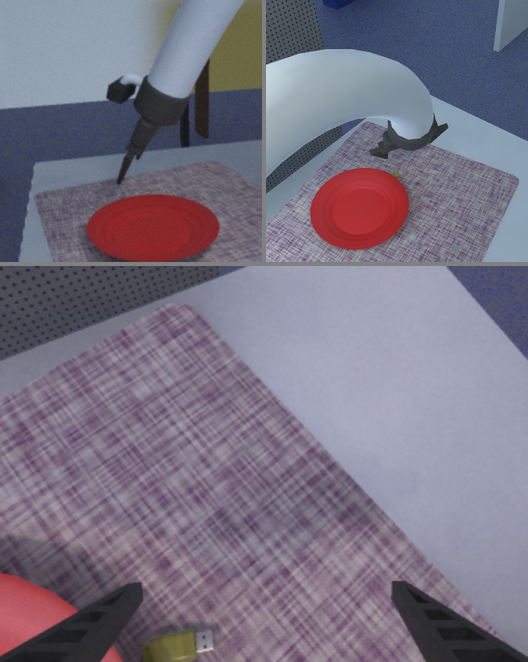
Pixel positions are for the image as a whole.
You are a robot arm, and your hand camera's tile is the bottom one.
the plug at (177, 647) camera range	14 cm
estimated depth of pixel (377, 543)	16 cm
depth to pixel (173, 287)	63 cm
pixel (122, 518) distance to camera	16 cm
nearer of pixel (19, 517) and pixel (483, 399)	pixel (19, 517)
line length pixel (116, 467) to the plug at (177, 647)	8 cm
